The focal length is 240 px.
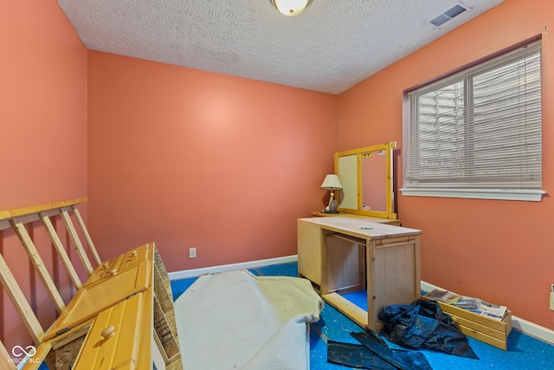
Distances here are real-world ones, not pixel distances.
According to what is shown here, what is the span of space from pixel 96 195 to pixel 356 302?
2.89 m

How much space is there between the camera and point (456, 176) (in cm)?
225

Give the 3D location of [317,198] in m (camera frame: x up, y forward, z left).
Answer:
(-0.22, 3.66, -0.63)

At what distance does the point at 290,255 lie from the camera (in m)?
3.44

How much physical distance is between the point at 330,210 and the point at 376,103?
155 centimetres

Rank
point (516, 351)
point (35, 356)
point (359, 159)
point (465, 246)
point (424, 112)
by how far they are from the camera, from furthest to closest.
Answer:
1. point (359, 159)
2. point (424, 112)
3. point (465, 246)
4. point (516, 351)
5. point (35, 356)

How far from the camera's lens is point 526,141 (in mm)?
1794

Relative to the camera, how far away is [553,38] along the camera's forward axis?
64.2 inches

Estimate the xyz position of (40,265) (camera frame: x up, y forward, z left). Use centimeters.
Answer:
(-45, 133, 134)

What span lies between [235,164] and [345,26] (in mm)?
1931

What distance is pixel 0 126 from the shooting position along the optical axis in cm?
126

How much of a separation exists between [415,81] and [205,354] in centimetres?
311

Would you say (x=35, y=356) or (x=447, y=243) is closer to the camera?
(x=35, y=356)

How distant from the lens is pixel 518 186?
1.83 metres

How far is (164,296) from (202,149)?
5.78ft

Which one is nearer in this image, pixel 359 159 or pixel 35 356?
pixel 35 356

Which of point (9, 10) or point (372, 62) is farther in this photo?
point (372, 62)

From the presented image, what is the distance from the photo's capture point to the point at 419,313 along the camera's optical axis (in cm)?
179

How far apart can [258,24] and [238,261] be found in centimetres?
267

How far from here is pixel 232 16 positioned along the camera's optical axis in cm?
202

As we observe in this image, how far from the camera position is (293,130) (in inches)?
138

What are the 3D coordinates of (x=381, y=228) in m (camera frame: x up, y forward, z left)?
(-0.38, 2.08, -0.92)

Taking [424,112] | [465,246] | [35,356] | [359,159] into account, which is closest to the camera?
[35,356]
